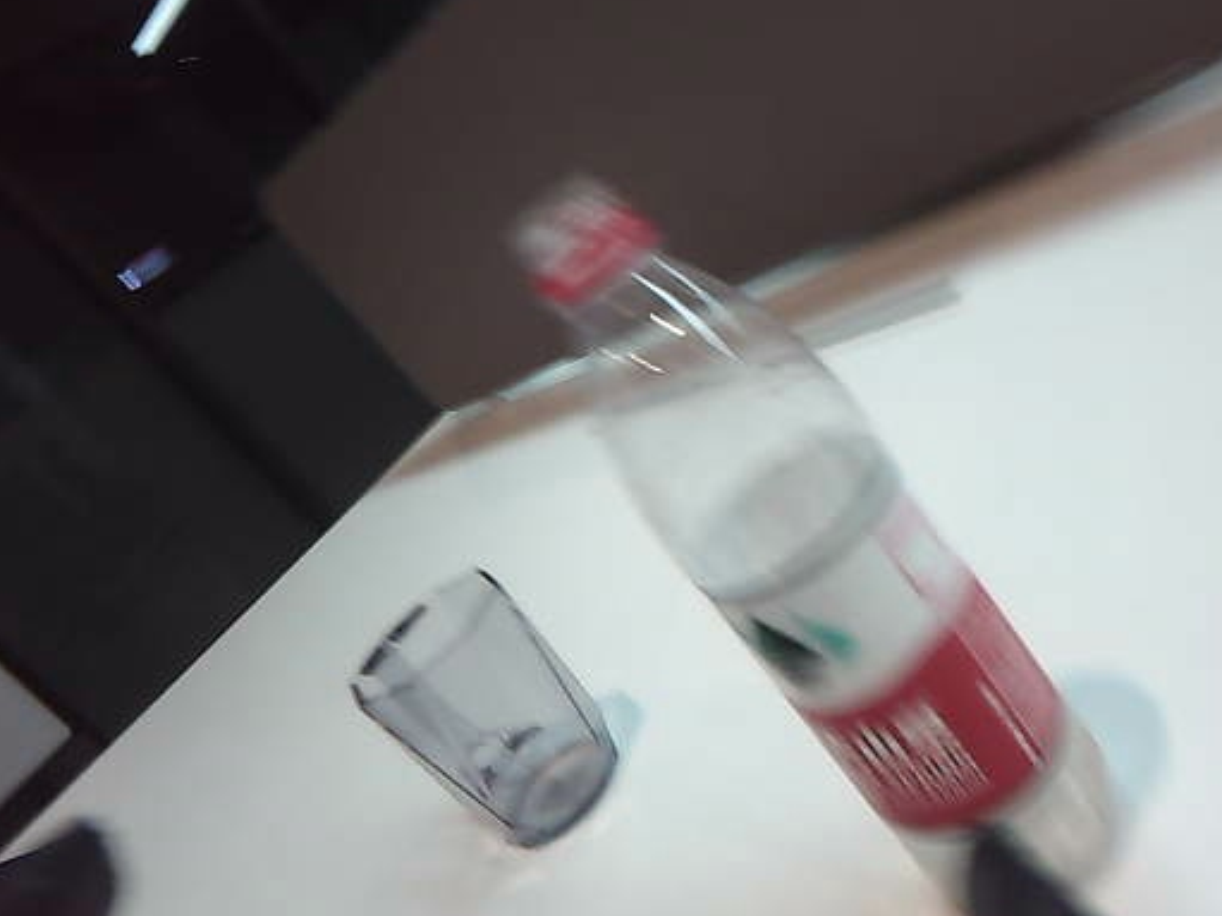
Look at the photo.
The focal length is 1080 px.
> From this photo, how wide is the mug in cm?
~7.2 centimetres
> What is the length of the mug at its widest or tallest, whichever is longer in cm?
~12.6 centimetres
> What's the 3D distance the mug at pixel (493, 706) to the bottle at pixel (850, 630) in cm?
~23.3 centimetres
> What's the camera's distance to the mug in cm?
~46.0 centimetres
